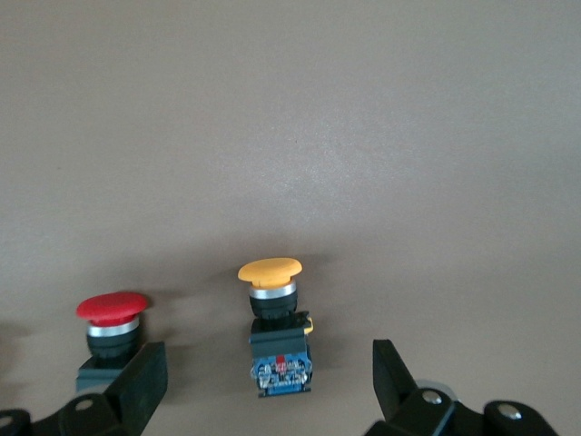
Question: In the wrist camera's image, what's the vertical gap between the yellow button seen at (x=273, y=272) and the gripper's pointing direction?
Answer: up 0.020 m

Question: I'd like the distance from the camera to the yellow button seen at (x=273, y=272).
Answer: about 0.217 m

Question: Can you tell how far the red-capped button seen at (x=112, y=309) is from the camera?
Answer: about 0.213 m

Question: Tell me if the red-capped button seen at (x=112, y=309) is further right than the fingers.
Answer: no

